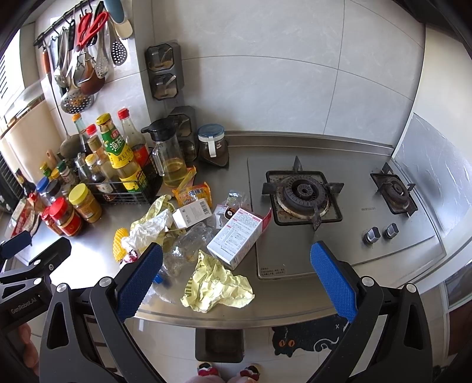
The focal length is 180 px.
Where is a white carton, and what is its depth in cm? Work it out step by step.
Position in the image: (195, 211)
Edge pixels: (187, 204), (195, 223)
Span in the image = √((195 − 187)² + (223 − 204)²) = 21 px
Real span ≈ 4.4 cm
Depth = focal length × real span / span in the image = 180 × 4.4 / 21 = 37.7 cm
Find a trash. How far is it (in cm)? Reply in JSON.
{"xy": [212, 285], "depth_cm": 29.6}
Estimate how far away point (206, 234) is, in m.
0.38
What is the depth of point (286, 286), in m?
0.33
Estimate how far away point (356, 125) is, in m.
0.60
